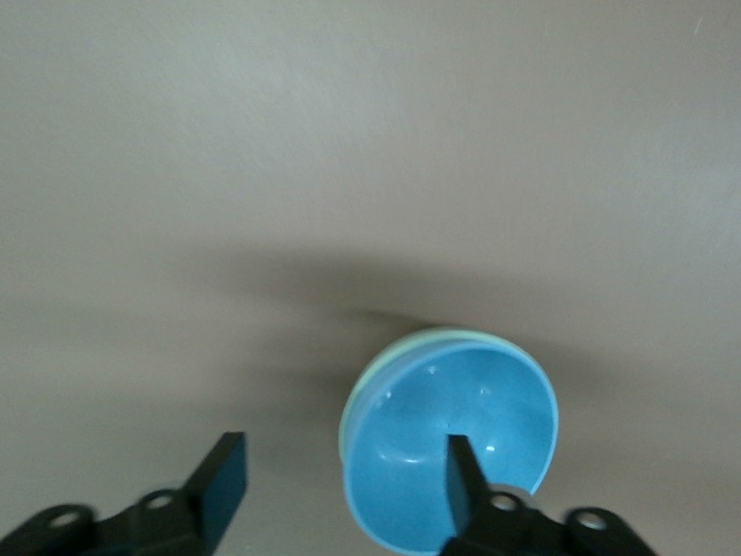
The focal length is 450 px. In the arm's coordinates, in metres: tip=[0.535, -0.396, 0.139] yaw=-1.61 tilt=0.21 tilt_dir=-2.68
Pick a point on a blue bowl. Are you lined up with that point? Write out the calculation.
Blue bowl: at (441, 382)
Spot straight below the gripper: (337, 320)
Gap right in the image: about 0.069 m
Gap up in the image: about -0.044 m
Image right, in the arm's axes = (cos(yaw), sin(yaw)) = (cos(-1.61), sin(-1.61)) = (-0.039, -0.999)
Image up, in the arm's axes = (-sin(yaw), cos(yaw)) = (0.999, -0.039)
Move = gap right * image right + gap up * image up = 0.069 * (-0.039, -0.999) + (-0.044) * (0.999, -0.039) = (-0.047, -0.067) m
Goal = tip + move = (0.535, -0.396) + (-0.047, -0.067) = (0.488, -0.463) m
Length of the move = sqrt((-0.047)^2 + (-0.067)^2) = 0.082 m
Lined up (within 0.02 m)? 0.082 >= 0.02, so no
